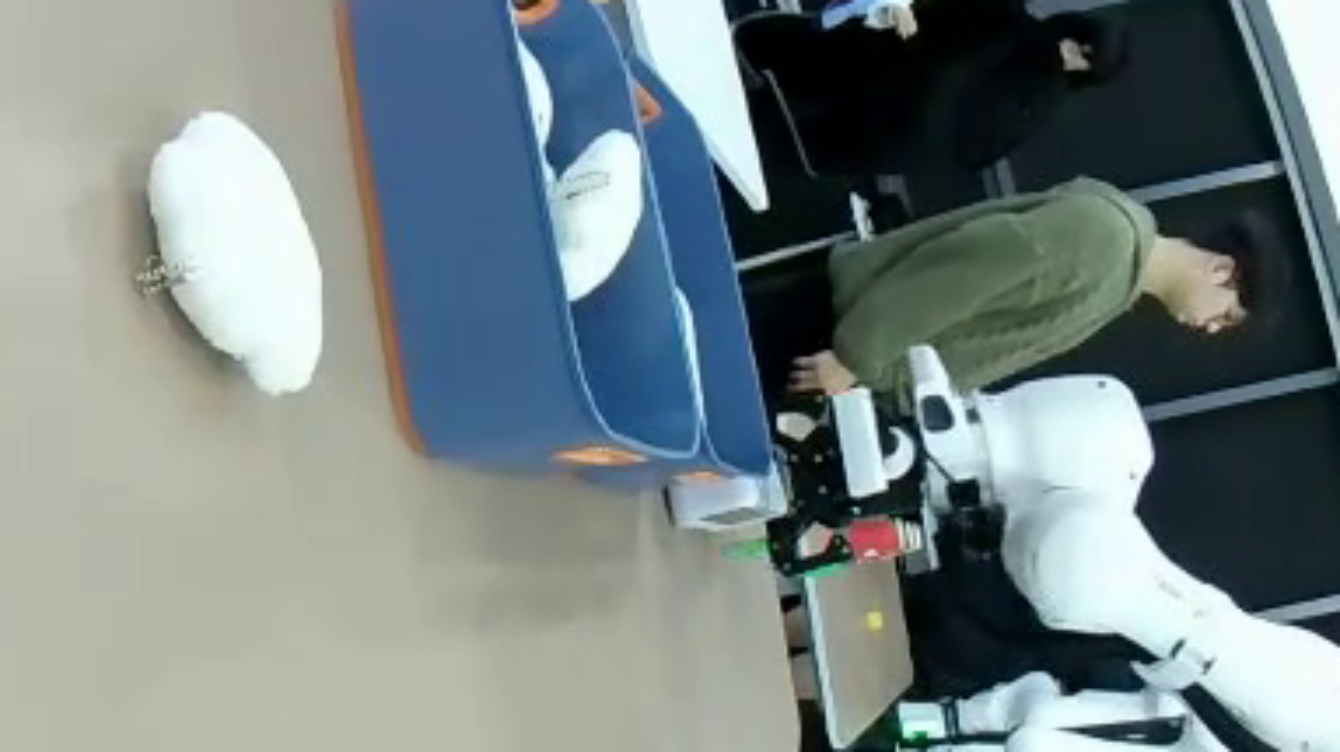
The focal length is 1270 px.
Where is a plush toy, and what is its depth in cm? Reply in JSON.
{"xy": [239, 271], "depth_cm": 44.7}
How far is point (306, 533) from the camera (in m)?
0.546
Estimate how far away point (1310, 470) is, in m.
3.861
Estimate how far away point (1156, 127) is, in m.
4.221
